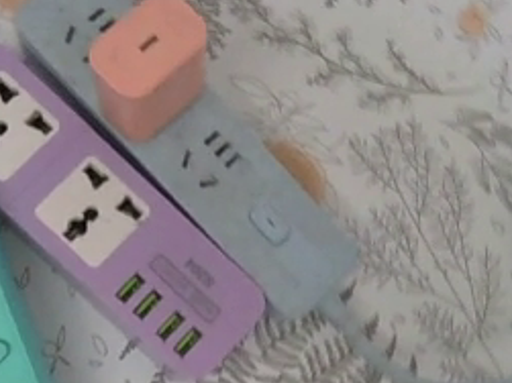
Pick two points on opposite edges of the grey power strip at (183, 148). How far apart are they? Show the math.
Real size ≈ 4.5 cm
Endpoints: (152, 178), (227, 106)
Apparent size = sqrt((227 - 152)^2 + (178 - 106)^2) = 104 px
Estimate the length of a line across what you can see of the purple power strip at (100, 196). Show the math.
Real size ≈ 4.9 cm
Endpoints: (48, 251), (131, 165)
Apparent size = sqrt((131 - 48)^2 + (251 - 165)^2) = 120 px
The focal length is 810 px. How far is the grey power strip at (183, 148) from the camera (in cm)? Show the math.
Distance from the camera = focal length * real size / apparent size = 810 * 4.5 / 104 = 35.0 cm
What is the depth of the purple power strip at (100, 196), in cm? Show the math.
Distance from the camera = focal length * real size / apparent size = 810 * 4.9 / 120 = 33.1 cm
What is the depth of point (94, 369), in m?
0.343
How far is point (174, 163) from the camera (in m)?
0.330
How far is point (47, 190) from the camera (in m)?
0.318
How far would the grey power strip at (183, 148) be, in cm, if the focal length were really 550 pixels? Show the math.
Distance from the camera = focal length * real size / apparent size = 550 * 4.5 / 104 = 23.8 cm
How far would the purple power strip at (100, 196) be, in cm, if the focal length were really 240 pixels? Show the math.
Distance from the camera = focal length * real size / apparent size = 240 * 4.9 / 120 = 9.8 cm
